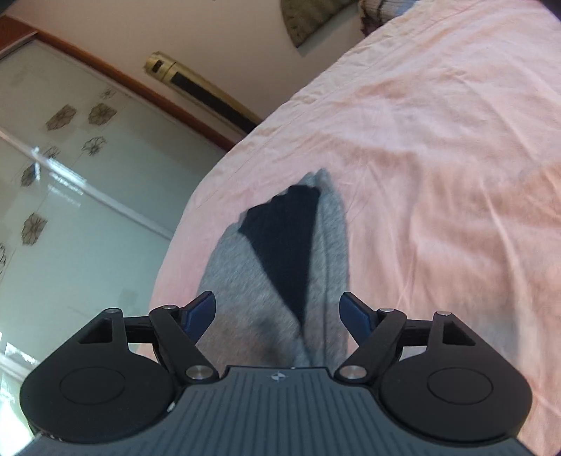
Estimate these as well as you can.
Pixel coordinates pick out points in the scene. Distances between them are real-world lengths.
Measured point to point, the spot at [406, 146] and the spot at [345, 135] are 112 millimetres apart.
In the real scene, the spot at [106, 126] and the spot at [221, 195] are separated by 999 millimetres, point to point.
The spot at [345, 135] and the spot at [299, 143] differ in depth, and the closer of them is the spot at [345, 135].
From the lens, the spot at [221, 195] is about 603 millimetres away.
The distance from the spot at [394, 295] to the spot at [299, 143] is 313 millimetres.
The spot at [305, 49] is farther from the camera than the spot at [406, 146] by 834 millimetres.
